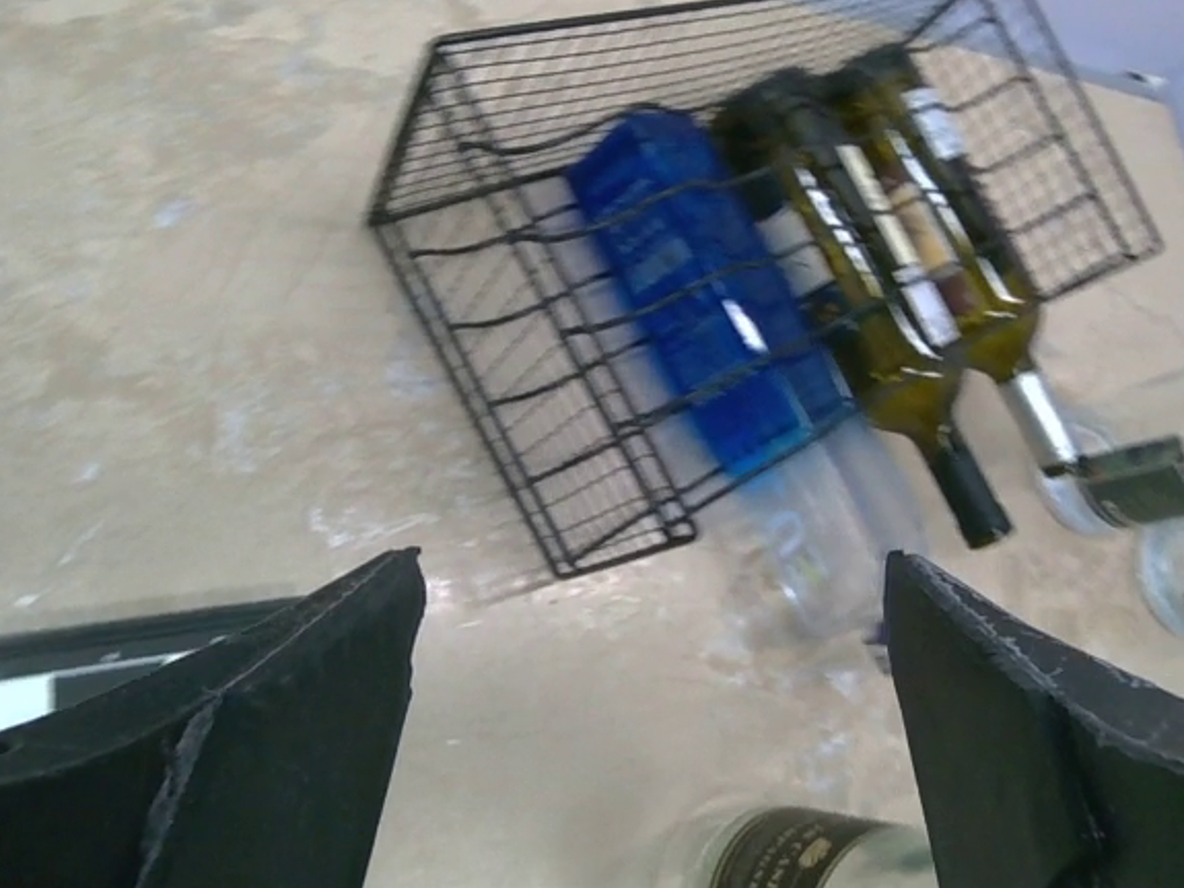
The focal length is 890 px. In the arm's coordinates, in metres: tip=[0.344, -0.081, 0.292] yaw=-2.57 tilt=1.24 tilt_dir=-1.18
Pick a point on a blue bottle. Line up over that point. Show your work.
Blue bottle: pixel (748, 371)
Going straight down, the gripper lands at: (363, 672)
Offset right in the picture ~ 0.148 m
Offset up in the picture ~ 0.141 m
Picture right, in the arm's axes = (cos(yaw), sin(yaw)) = (cos(-2.57), sin(-2.57)) = (-0.841, -0.541)
Picture up, in the arm's axes = (-sin(yaw), cos(yaw)) = (0.541, -0.841)
Move = offset right * picture right + offset up * picture up = 0.148 * (-0.841, -0.541) + 0.141 * (0.541, -0.841) = (-0.048, -0.199) m
Goal = tip + move = (0.344, -0.081) + (-0.048, -0.199) = (0.296, -0.280) m
Length of the move = sqrt((-0.048)**2 + (-0.199)**2) = 0.205 m
Lined up before the move (within 0.02 m)? 0.205 >= 0.02, so no
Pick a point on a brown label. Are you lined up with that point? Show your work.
Brown label: pixel (785, 854)
Going straight down, the gripper lands at: (363, 672)
Offset right in the picture ~ 0.155 m
Offset up in the picture ~ -0.069 m
Picture right, in the arm's axes = (cos(yaw), sin(yaw)) = (cos(-2.57), sin(-2.57)) = (-0.841, -0.541)
Picture up, in the arm's axes = (-sin(yaw), cos(yaw)) = (0.541, -0.841)
Move = offset right * picture right + offset up * picture up = 0.155 * (-0.841, -0.541) + (-0.069) * (0.541, -0.841) = (-0.168, -0.026) m
Goal = tip + move = (0.344, -0.081) + (-0.168, -0.026) = (0.176, -0.107) m
Length of the move = sqrt((-0.168)**2 + (-0.026)**2) = 0.170 m
Lined up (within 0.02 m)? 0.170 >= 0.02, so no
